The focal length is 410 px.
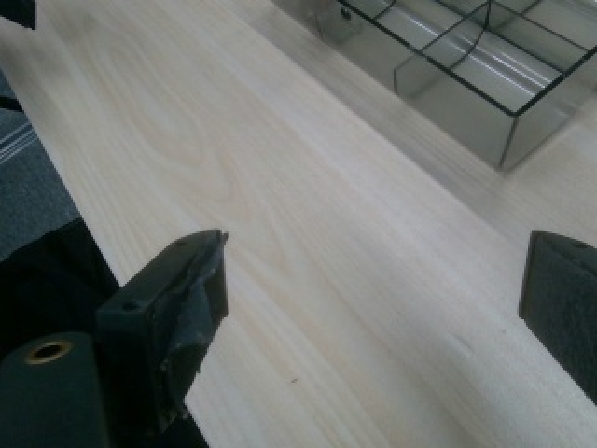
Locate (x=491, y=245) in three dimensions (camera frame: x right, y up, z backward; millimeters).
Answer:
(78, -9, -157)

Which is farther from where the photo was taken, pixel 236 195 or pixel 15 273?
pixel 15 273

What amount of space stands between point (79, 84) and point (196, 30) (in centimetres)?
8.1

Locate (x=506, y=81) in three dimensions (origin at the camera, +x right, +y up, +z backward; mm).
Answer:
(100, 69, -186)

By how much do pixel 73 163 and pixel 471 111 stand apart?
8.21 inches

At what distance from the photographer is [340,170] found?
0.190 meters

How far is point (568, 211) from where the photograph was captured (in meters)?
0.156

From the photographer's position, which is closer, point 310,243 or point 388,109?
point 310,243

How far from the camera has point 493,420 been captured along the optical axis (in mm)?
132

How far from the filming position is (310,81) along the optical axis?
220mm

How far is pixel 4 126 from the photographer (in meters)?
1.283

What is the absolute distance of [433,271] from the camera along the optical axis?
0.520ft

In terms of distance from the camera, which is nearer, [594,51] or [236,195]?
[594,51]

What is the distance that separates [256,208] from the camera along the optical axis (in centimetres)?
19.2

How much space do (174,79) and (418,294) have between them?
0.617ft

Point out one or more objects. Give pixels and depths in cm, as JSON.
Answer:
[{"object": "box", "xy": [500, 64], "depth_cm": 19.1}]

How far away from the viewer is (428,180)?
6.95 inches
